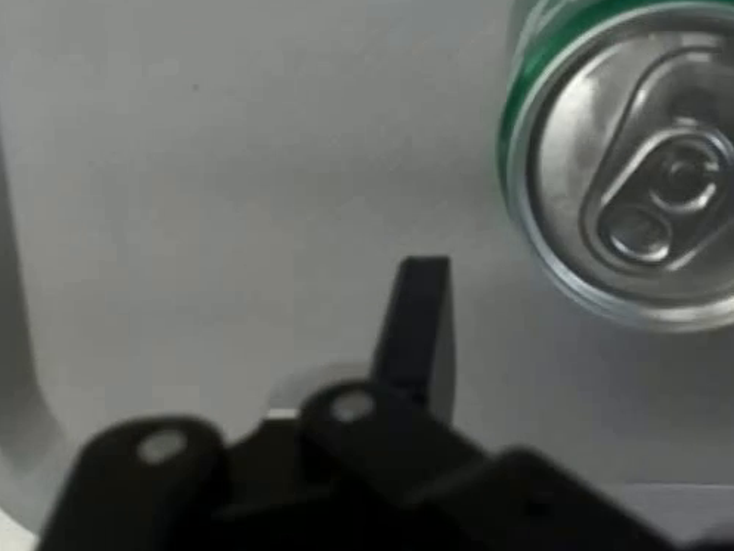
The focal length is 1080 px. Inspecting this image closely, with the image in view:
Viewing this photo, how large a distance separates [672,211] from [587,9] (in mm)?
34

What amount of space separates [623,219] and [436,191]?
0.116 metres

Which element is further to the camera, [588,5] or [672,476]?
[672,476]

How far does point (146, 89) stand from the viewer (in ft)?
0.904

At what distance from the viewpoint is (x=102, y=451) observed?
11.3 centimetres

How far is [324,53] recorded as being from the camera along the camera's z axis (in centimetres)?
26.6

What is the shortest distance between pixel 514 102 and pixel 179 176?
0.140 meters

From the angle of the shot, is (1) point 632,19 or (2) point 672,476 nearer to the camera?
(1) point 632,19

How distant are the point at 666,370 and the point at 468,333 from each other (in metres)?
0.055

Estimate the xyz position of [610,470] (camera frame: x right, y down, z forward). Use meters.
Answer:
(0.069, 0.055, 0.305)

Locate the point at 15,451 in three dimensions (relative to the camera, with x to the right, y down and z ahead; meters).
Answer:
(-0.091, 0.046, 0.312)

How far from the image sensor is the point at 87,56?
0.274m

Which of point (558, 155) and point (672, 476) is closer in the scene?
point (558, 155)

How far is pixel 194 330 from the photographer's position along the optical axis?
303 mm

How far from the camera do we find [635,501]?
0.998 feet

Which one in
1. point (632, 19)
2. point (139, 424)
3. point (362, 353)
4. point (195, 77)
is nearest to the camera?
point (139, 424)

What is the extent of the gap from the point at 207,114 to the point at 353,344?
0.238ft

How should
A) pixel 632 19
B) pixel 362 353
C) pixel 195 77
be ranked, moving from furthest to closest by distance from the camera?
1. pixel 362 353
2. pixel 195 77
3. pixel 632 19

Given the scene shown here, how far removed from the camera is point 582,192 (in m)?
0.163

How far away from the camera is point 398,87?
0.267 metres

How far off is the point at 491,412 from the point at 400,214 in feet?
0.207

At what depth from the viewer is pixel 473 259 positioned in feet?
0.929

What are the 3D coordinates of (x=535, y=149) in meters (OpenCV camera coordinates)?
(0.026, -0.019, 0.162)
